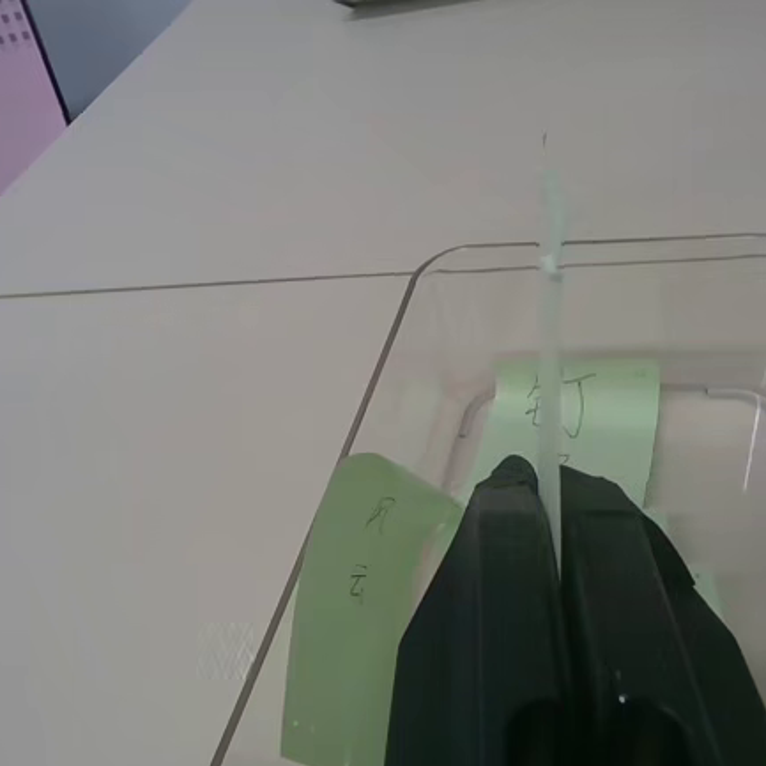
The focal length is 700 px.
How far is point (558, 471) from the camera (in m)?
0.082
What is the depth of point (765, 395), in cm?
20.8
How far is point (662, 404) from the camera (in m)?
0.215
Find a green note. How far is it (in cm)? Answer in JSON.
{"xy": [379, 520], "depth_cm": 15.7}
